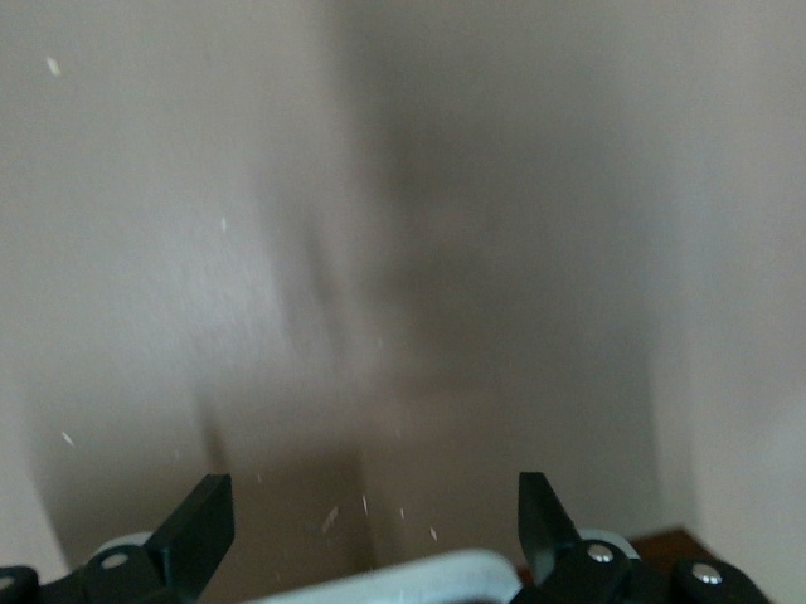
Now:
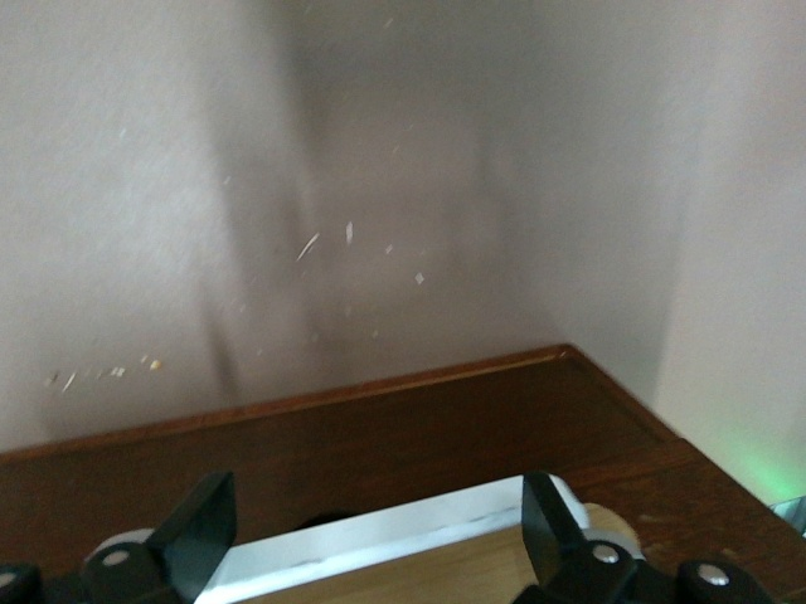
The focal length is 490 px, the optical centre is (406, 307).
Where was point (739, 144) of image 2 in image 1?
[734, 375]
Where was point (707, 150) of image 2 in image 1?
[700, 385]
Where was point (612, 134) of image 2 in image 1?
[600, 388]
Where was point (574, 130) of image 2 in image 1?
[562, 391]
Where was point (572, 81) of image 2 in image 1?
[552, 353]
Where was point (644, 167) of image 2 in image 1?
[639, 410]
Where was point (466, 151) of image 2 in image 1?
[463, 424]
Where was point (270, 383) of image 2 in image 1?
out of view
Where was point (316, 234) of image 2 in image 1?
[338, 508]
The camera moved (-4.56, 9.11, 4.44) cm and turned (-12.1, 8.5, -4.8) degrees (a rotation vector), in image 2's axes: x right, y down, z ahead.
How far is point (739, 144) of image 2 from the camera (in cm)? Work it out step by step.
Match in image 1: (734, 375)
Lens distortion: small
With the camera's turn undone = (734, 375) rotated by (12.1, -8.5, 4.8) degrees = (633, 292)
Disparity in y = 292 - 144 = 148 px
Pixels from centre = 292 - 307 = -15 px
Depth = (focal length * move down - pixels from centre * move ahead) / disparity = (490 * 9.11 - (-15) * 4.44) / 148 = (4463.9 - (-66.6)) / 148 = 4530.5 / 148 = 30.6 cm
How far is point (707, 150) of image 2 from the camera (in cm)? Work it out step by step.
Match in image 1: (700, 385)
Lens distortion: small
With the camera's turn undone = (700, 385) rotated by (12.1, -8.5, 4.8) degrees = (602, 298)
Disparity in y = 298 - 150 = 148 px
Pixels from centre = 298 - 307 = -9 px
Depth = (focal length * move down - pixels from centre * move ahead) / disparity = (490 * 9.11 - (-9) * 4.44) / 148 = (4463.9 - (-39.96)) / 148 = 4503.86 / 148 = 30.4 cm
